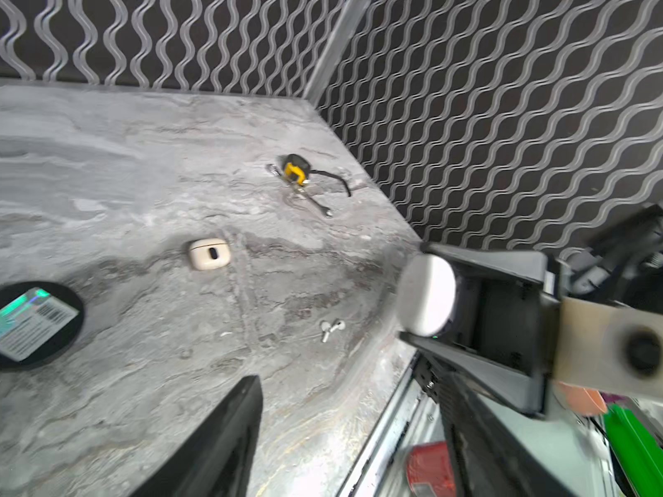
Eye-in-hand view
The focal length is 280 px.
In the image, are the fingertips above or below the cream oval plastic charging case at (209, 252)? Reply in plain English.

The fingertips appear below the cream oval plastic charging case at (209, 252) in the image.

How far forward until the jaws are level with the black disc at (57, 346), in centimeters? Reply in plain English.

The fingertips would come level with the black disc at (57, 346) after a forward move of 13.8 cm.

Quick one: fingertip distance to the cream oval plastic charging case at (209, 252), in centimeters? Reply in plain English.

Distance from the claw tips to the cream oval plastic charging case at (209, 252) is estimated at 38.8 cm.

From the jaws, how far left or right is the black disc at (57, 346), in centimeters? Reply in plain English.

The left/right gap between the gripper fingers and the black disc at (57, 346) measures 29.4 cm to the left.

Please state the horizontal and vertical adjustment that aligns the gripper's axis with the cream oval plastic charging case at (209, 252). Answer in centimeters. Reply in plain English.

To center the cream oval plastic charging case at (209, 252) on the tool axis, the gripper moves 21.6 cm to the left and 12.1 cm down.

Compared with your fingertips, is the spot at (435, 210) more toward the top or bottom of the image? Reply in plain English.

The spot at (435, 210) is closer to the top edge than the fingertips.

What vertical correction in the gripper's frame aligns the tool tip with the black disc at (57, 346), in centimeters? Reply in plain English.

For the arm to point straight at the black disc at (57, 346), its up/down shift in gripper coordinates is 12.9 cm down.

